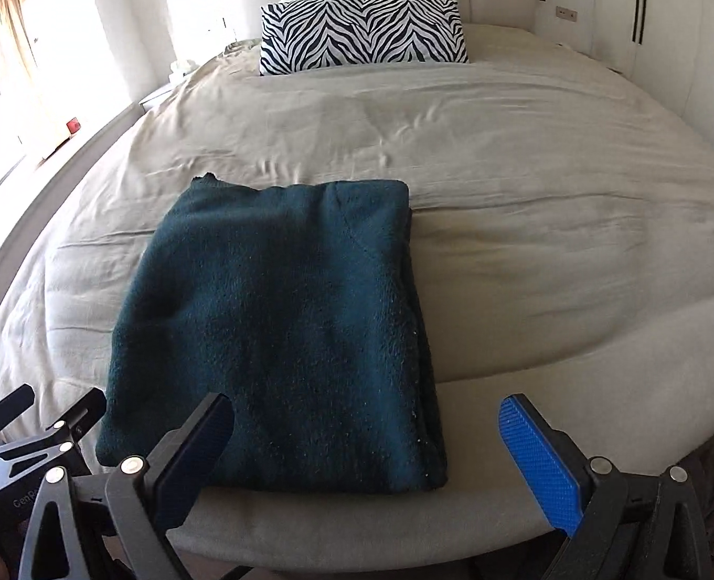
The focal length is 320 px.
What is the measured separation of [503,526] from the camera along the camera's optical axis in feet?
0.393

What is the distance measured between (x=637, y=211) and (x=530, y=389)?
0.929 feet

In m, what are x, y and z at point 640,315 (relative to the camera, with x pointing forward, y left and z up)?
(0.186, -0.226, -0.016)

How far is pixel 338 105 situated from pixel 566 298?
44.1 centimetres

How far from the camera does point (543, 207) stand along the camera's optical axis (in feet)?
0.875

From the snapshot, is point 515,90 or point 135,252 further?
point 515,90

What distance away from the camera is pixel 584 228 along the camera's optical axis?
0.814ft

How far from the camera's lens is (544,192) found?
0.921 feet

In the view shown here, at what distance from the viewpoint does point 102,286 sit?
0.272m

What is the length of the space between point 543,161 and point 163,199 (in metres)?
0.466

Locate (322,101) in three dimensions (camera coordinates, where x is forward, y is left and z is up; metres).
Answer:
(0.487, 0.062, 0.321)

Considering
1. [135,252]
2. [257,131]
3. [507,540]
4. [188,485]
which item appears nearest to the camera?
[188,485]

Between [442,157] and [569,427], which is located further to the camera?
[442,157]

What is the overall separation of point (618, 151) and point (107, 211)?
76.9 cm

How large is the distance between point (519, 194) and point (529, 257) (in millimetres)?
86

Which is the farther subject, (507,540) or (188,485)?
(507,540)

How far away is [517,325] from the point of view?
199 millimetres

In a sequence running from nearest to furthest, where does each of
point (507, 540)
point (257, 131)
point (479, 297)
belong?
point (507, 540), point (479, 297), point (257, 131)

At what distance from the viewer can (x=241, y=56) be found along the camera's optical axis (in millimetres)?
1168

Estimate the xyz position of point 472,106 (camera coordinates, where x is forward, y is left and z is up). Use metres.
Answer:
(0.440, -0.180, 0.299)

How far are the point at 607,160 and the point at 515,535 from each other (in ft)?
1.539

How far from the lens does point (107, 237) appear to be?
317mm

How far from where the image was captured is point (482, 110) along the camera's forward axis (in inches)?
16.83
